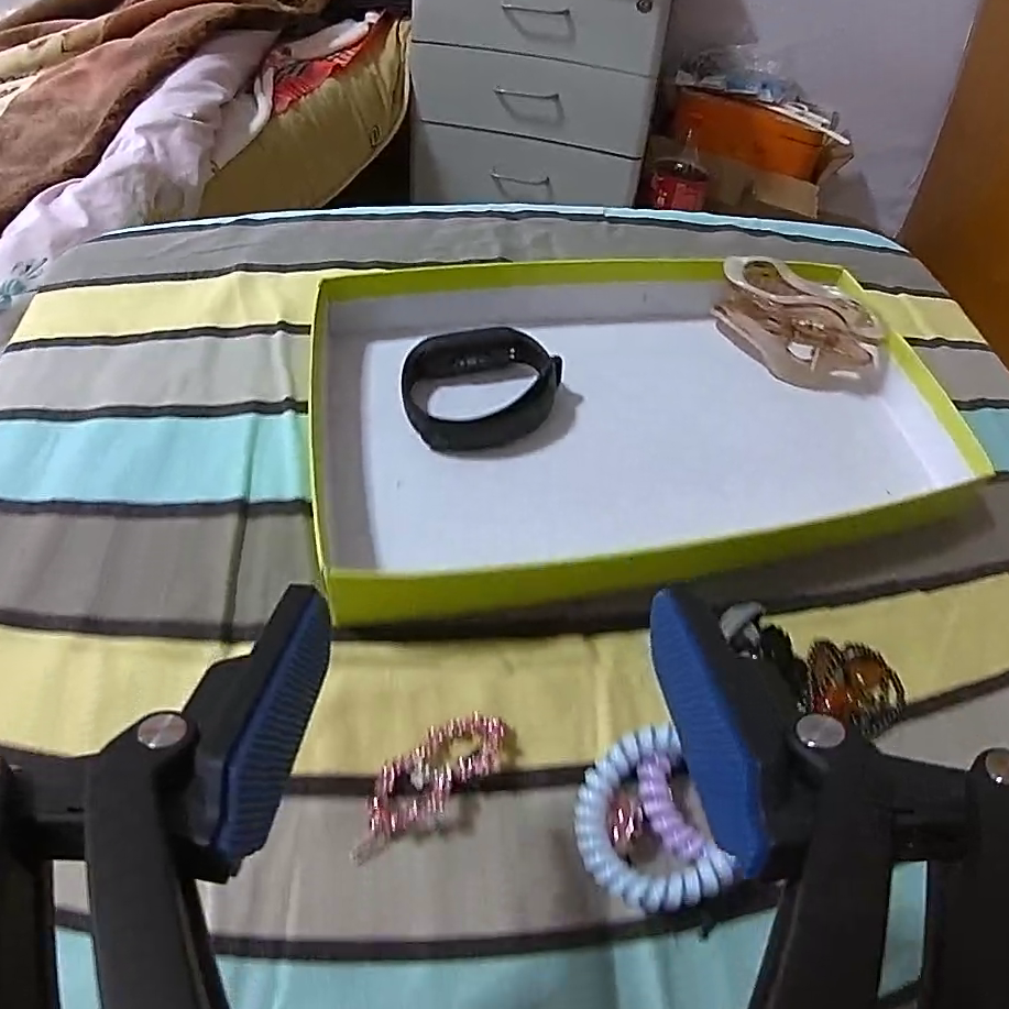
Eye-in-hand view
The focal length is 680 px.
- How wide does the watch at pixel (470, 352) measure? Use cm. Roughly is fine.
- Just about 7 centimetres.
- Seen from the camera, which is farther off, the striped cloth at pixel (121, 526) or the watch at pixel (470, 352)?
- That would be the watch.
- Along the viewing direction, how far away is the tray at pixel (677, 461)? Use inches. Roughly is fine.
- I'd say 11 inches.
